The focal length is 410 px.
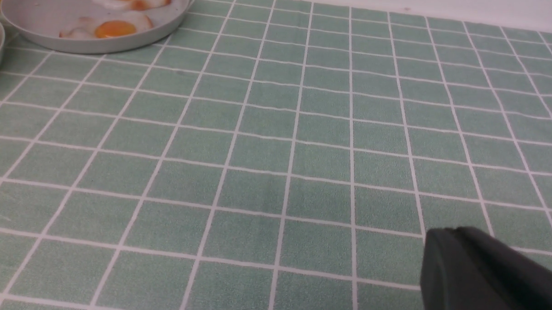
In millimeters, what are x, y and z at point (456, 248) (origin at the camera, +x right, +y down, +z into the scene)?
(42, 22, 95)

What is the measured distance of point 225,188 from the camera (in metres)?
0.30

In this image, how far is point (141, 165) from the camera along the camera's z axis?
311 mm

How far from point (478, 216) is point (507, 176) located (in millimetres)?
58

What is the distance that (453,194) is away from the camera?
0.31m

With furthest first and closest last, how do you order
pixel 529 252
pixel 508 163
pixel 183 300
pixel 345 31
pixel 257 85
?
pixel 345 31, pixel 257 85, pixel 508 163, pixel 529 252, pixel 183 300

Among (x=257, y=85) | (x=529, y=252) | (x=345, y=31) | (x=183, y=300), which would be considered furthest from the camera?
(x=345, y=31)

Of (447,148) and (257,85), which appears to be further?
(257,85)

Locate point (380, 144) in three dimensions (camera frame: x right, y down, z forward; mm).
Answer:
(88, -8, 345)

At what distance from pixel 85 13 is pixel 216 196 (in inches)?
11.57

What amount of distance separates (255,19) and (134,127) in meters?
0.23

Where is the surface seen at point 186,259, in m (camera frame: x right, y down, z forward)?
(-0.055, 0.064, 0.255)

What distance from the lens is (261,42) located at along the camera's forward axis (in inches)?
18.03

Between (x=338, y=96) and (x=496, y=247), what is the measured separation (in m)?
0.31

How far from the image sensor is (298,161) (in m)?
0.33

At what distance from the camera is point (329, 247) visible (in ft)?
0.88

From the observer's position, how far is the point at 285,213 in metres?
0.29

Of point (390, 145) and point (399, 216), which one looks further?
point (390, 145)

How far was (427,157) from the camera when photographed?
338 millimetres

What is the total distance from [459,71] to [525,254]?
0.23m

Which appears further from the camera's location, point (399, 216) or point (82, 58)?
point (82, 58)

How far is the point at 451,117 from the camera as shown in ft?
1.25

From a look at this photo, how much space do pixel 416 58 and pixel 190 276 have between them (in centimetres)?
34.2
